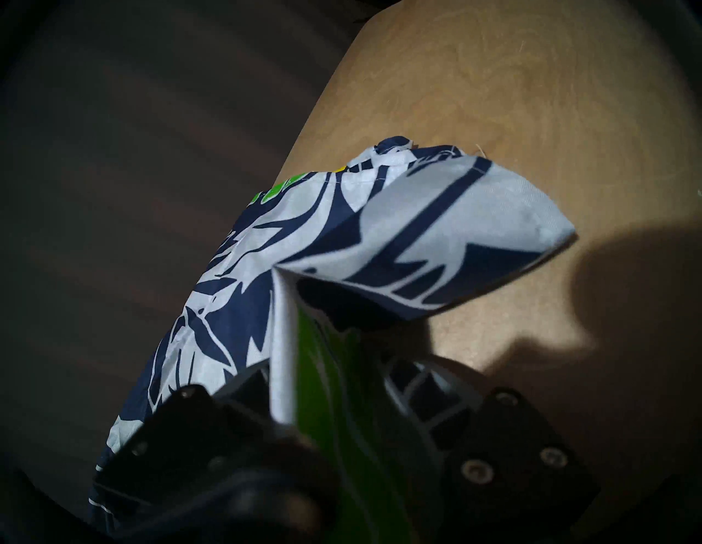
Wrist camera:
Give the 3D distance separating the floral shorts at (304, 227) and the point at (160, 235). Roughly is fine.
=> About 68 cm.
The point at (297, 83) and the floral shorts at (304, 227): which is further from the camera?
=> The point at (297, 83).
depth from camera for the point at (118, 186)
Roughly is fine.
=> About 55 cm.
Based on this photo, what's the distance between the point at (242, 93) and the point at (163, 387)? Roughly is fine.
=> About 73 cm.
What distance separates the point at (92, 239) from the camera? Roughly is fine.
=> About 56 cm.
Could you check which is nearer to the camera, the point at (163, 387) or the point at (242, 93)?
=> The point at (163, 387).
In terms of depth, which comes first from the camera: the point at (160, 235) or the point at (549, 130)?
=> The point at (549, 130).
